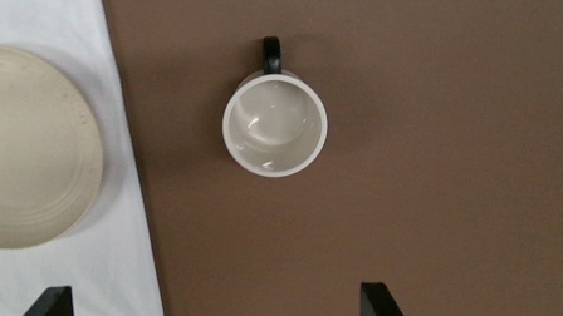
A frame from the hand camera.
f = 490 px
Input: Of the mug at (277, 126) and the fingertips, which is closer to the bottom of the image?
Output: the fingertips
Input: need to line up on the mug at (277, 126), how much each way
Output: 4.4 centimeters right, 0.7 centimeters up
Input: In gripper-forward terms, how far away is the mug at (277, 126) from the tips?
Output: 36.7 centimeters
